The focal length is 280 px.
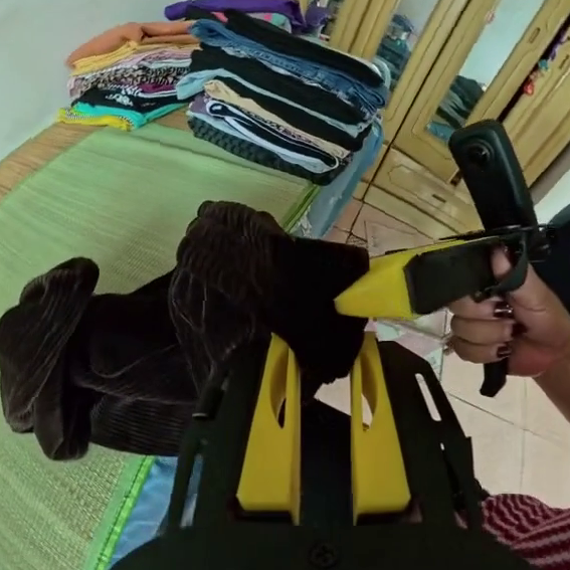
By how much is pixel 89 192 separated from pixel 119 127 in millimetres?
297

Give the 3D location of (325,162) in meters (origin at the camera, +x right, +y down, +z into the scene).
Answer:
(0.078, -0.261, 0.577)

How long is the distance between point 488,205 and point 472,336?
0.097 metres

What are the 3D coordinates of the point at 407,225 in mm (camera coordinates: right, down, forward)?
(651, -342, 1449)

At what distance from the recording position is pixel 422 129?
1063 millimetres

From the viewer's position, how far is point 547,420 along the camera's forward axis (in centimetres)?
89.3

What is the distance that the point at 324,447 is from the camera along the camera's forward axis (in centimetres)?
23.2

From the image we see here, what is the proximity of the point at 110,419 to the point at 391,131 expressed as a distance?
1.385 m

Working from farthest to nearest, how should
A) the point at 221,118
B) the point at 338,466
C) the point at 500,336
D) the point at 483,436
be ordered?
the point at 483,436, the point at 221,118, the point at 338,466, the point at 500,336

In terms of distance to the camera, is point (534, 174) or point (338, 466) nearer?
point (338, 466)

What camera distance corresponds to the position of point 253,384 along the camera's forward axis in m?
0.091

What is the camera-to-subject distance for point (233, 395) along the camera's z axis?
3.43 inches

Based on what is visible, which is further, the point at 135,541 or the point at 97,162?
the point at 97,162

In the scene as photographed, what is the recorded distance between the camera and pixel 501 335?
0.494 ft

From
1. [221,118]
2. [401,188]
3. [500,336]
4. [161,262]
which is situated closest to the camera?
[500,336]

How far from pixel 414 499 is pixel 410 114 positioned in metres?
1.367

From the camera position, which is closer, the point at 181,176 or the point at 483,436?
the point at 181,176

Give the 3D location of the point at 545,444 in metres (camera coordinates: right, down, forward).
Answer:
(1.229, 0.699, 0.815)

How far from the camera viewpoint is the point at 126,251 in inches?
17.35

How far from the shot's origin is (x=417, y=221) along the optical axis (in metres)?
1.419

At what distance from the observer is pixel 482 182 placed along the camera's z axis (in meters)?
0.167

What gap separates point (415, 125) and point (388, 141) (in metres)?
0.151

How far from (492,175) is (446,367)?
1044 mm
